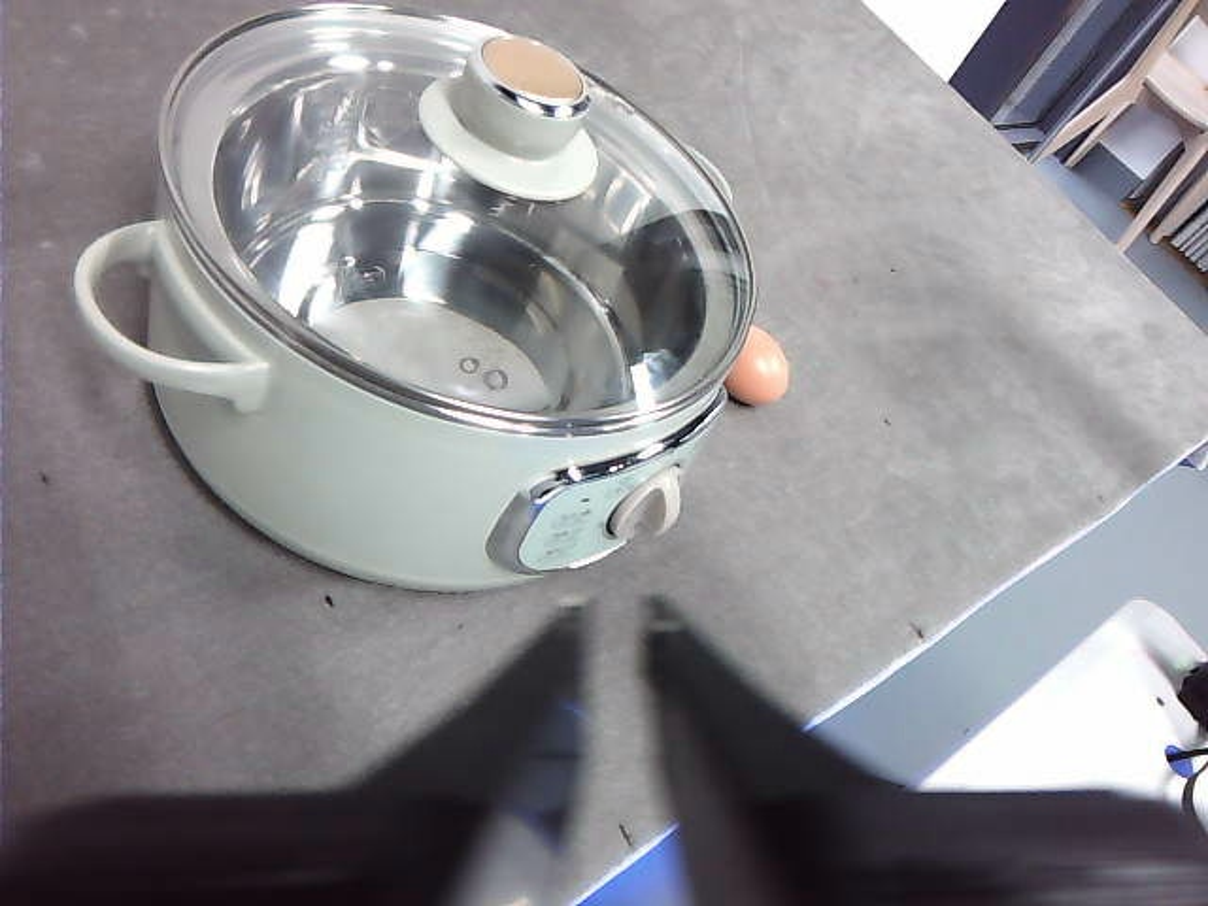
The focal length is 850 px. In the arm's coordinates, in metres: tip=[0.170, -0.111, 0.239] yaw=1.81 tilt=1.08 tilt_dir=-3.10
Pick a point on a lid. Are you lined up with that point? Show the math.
Lid: pixel (425, 199)
Going straight down, the gripper lands: below the image
Offset right in the image ≈ -0.044 m
Offset up in the image ≈ 0.311 m
Image right, in the arm's axes = (cos(yaw), sin(yaw)) = (cos(1.81), sin(1.81)) = (-0.237, 0.972)
Image up, in the arm's axes = (-sin(yaw), cos(yaw)) = (-0.972, -0.237)
Move = offset right × image right + offset up × image up = -0.044 × (-0.237, 0.972) + 0.311 × (-0.972, -0.237) = (-0.292, -0.116) m
Target = tip + move = (0.170, -0.111) + (-0.292, -0.116) = (-0.122, -0.227) m
Length of the move = √((-0.292)² + (-0.116)²) = 0.314 m
Lined up (within 0.02 m)? 0.314 ≥ 0.02, so no
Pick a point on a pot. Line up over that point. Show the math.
Pot: pixel (450, 306)
Going straight down, the gripper lands: below the image
Offset right in the image ≈ -0.019 m
Offset up in the image ≈ 0.300 m
Image right, in the arm's axes = (cos(yaw), sin(yaw)) = (cos(1.81), sin(1.81)) = (-0.237, 0.972)
Image up, in the arm's axes = (-sin(yaw), cos(yaw)) = (-0.972, -0.237)
Move = offset right × image right + offset up × image up = -0.019 × (-0.237, 0.972) + 0.300 × (-0.972, -0.237) = (-0.287, -0.090) m
Target = tip + move = (0.170, -0.111) + (-0.287, -0.090) = (-0.117, -0.201) m
Length of the move = √((-0.287)² + (-0.090)²) = 0.301 m
Lined up before moving (within 0.02 m)? 0.301 ≥ 0.02, so no
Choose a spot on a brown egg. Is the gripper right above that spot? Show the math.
Brown egg: pixel (757, 382)
Going straight down, the gripper lands: below the image
Offset right in the image ≈ 0.175 m
Offset up in the image ≈ 0.312 m
Image right, in the arm's axes = (cos(yaw), sin(yaw)) = (cos(1.81), sin(1.81)) = (-0.237, 0.972)
Image up, in the arm's axes = (-sin(yaw), cos(yaw)) = (-0.972, -0.237)
Move = offset right × image right + offset up × image up = 0.175 × (-0.237, 0.972) + 0.312 × (-0.972, -0.237) = (-0.345, 0.096) m
Target = tip + move = (0.170, -0.111) + (-0.345, 0.096) = (-0.175, -0.015) m
Length of the move = √((-0.345)² + 0.096²) = 0.358 m
Lined up (within 0.02 m)? 0.358 ≥ 0.02, so no
